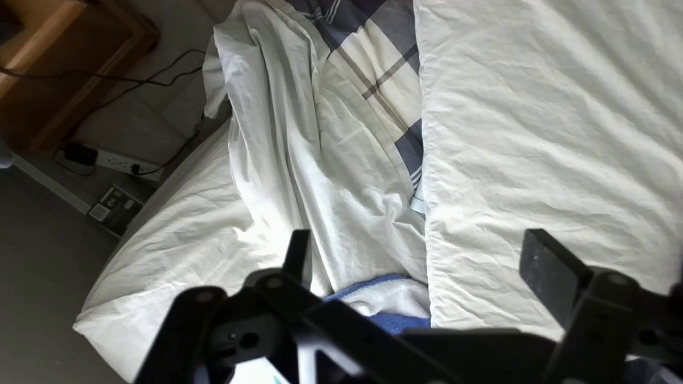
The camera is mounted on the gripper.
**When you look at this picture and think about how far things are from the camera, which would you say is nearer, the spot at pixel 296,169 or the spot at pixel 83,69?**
the spot at pixel 296,169

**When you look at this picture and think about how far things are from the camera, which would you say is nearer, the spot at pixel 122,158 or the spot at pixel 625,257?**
the spot at pixel 625,257

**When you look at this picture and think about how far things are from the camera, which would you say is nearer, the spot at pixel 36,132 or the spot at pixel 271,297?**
the spot at pixel 271,297

